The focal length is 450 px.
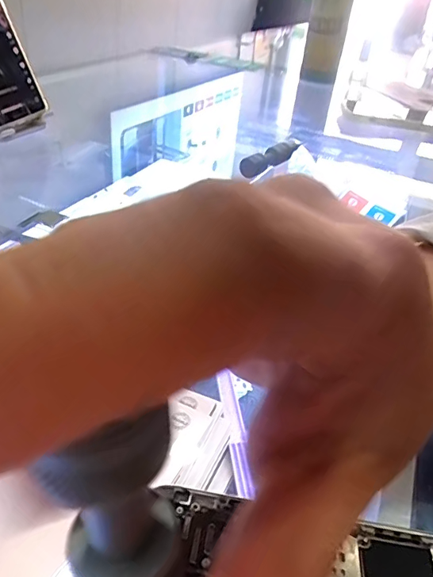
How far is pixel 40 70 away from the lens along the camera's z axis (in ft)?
7.117

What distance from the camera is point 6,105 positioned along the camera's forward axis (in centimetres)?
38.8

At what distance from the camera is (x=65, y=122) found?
2.143 meters

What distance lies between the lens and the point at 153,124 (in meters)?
2.419

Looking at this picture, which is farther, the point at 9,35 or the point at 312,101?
the point at 312,101

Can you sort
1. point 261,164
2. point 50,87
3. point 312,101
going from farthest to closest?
point 50,87 → point 312,101 → point 261,164

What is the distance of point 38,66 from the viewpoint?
2150mm

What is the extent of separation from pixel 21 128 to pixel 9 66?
5.0cm

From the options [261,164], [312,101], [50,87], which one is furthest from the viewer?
[50,87]

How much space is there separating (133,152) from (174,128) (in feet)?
1.151

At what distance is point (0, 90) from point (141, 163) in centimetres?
211.5

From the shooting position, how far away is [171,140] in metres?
2.561

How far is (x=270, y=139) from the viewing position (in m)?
1.361

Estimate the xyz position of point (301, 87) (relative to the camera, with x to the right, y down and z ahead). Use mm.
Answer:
(146, -343, 768)

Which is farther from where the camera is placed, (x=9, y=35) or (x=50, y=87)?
(x=50, y=87)

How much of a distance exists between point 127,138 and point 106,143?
0.648 feet

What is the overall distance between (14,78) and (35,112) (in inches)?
1.24

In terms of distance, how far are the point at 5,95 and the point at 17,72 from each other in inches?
1.09

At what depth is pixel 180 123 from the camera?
2682mm

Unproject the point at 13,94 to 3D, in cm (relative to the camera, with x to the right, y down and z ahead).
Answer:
(-17.7, -17.0, 39.4)

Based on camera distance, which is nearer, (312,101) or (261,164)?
(261,164)

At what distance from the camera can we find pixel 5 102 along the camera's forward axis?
0.387 m

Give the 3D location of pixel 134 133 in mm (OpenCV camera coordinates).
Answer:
(-433, -819, 2375)
